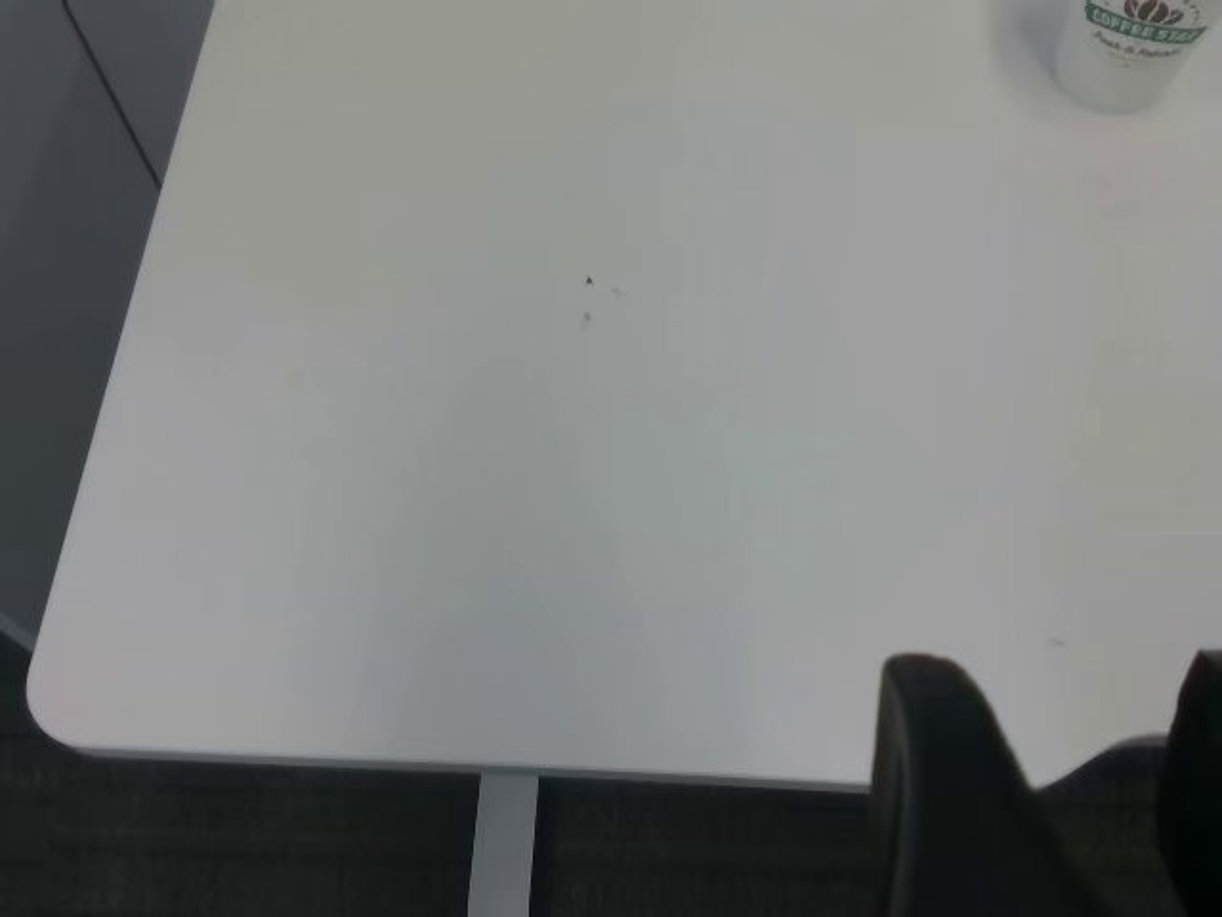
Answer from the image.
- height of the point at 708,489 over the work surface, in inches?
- 0.0 inches
